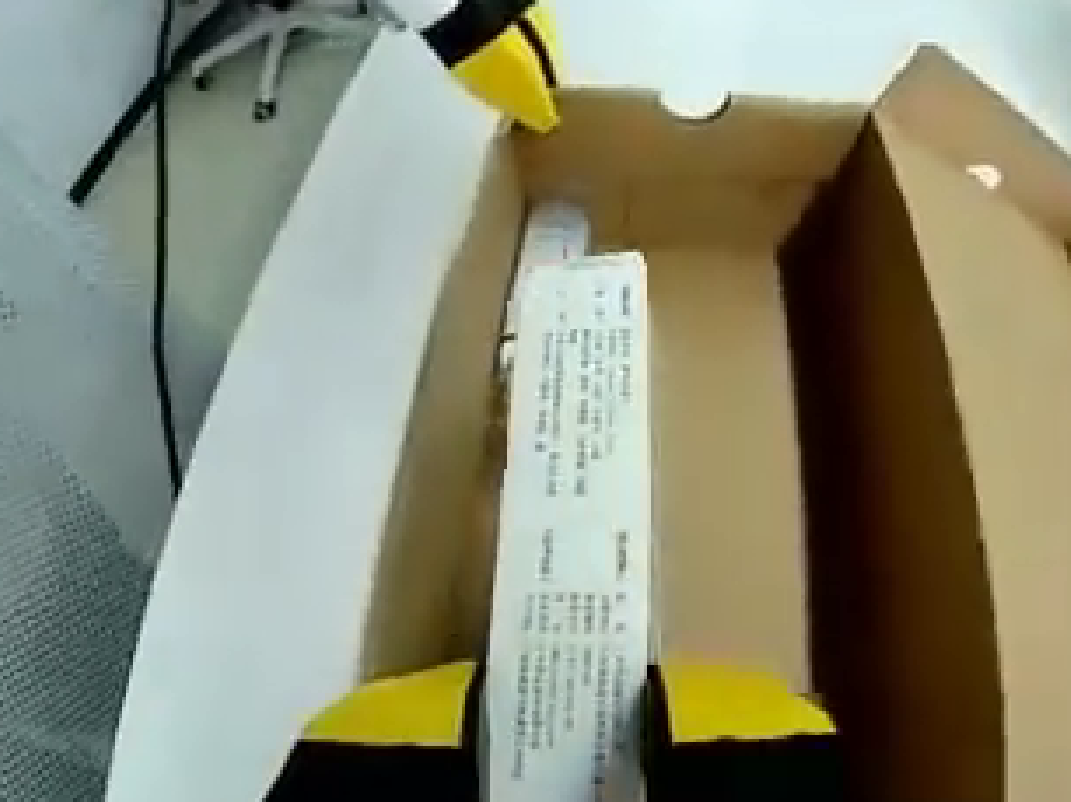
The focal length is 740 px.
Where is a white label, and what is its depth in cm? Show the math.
Pixel: (575, 583)
Opposite edges: (498, 546), (648, 551)
Size in the image = sqrt((648 - 498)^2 + (551 - 546)^2) = 150 px
Real size ≈ 2.6 cm
Depth = focal length * real size / size in the image = 740 * 2.6 / 150 = 12.8 cm
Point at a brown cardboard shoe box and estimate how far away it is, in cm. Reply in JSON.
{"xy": [950, 506], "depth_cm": 18.7}
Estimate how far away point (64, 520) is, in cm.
24.5
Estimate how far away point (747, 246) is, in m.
0.342
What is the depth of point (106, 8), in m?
1.484
